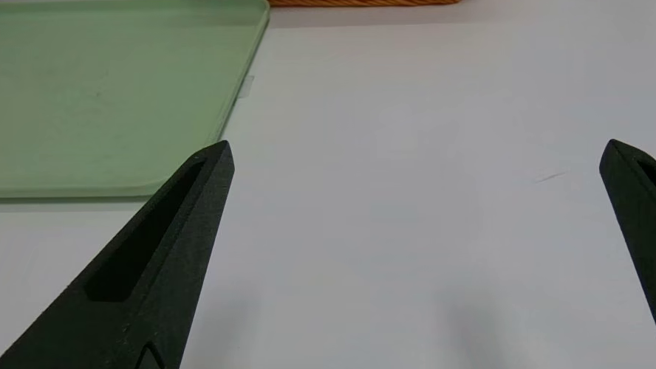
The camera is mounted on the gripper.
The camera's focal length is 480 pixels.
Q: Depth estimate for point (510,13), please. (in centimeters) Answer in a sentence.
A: Point (510,13) lies at roughly 41.8 cm from the camera.
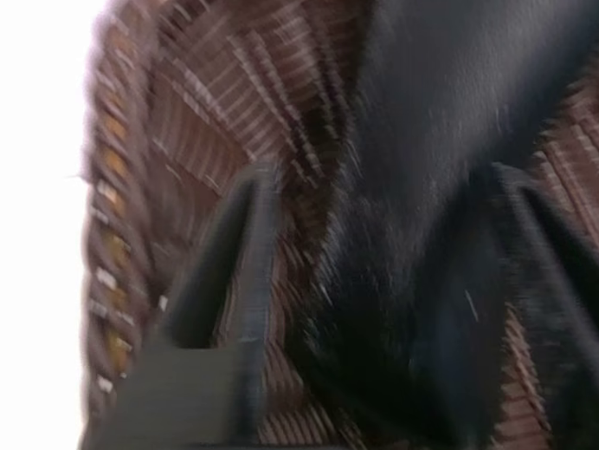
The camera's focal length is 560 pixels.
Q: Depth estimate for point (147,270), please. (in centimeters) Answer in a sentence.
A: Point (147,270) lies at roughly 13.0 cm from the camera.
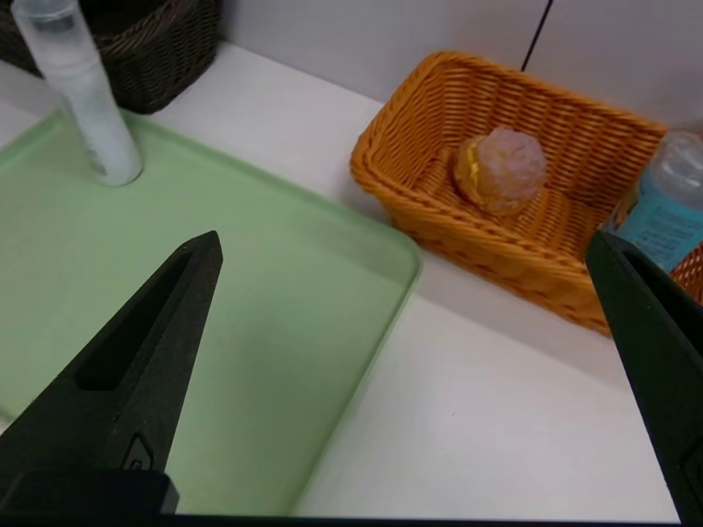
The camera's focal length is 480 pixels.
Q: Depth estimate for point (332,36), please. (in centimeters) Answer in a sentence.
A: Point (332,36) lies at roughly 48.5 cm from the camera.
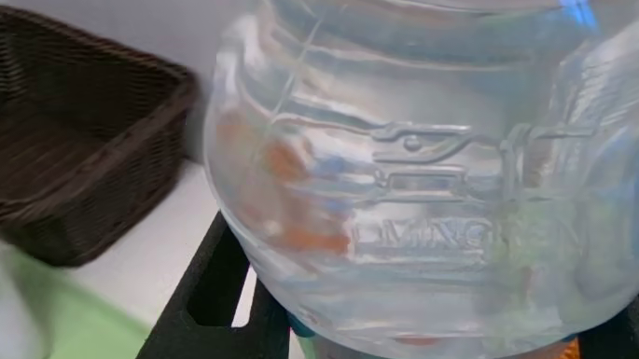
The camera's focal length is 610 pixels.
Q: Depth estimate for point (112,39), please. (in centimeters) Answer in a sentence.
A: Point (112,39) lies at roughly 54.7 cm from the camera.
